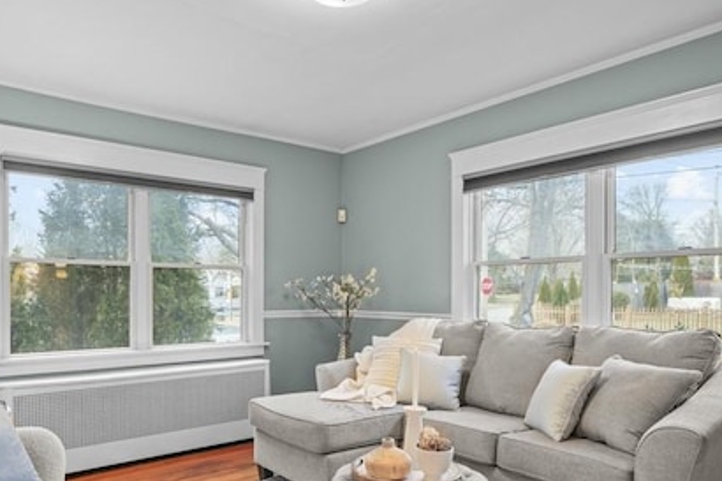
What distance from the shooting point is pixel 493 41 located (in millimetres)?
3195

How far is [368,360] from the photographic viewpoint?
3.69m

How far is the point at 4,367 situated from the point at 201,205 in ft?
6.25

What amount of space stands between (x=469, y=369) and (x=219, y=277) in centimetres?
224

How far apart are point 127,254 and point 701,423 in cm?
367

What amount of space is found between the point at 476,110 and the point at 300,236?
1871 mm

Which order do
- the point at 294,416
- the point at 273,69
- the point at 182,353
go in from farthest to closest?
the point at 182,353
the point at 273,69
the point at 294,416

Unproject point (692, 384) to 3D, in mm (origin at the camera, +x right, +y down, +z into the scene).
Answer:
(1483, 659, 2536)

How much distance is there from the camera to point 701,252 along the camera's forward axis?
320 cm

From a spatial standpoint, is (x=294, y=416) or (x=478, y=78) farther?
(x=478, y=78)

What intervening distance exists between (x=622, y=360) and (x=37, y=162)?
3769mm

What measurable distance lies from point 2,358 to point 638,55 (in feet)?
14.2

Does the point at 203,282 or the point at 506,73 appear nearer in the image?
the point at 506,73

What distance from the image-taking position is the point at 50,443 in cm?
203

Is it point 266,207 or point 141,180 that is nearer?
point 141,180

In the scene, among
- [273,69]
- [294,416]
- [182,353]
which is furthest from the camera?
[182,353]

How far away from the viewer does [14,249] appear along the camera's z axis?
355 centimetres

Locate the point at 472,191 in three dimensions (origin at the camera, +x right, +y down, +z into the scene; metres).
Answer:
(0.83, -0.36, 4.28)

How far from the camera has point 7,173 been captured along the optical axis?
11.6ft

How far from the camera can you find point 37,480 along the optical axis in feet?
6.09

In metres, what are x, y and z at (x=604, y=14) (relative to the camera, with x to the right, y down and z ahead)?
(1.20, -1.11, 2.96)

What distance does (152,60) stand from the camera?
3.30 m

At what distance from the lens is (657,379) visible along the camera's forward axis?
2.55 m
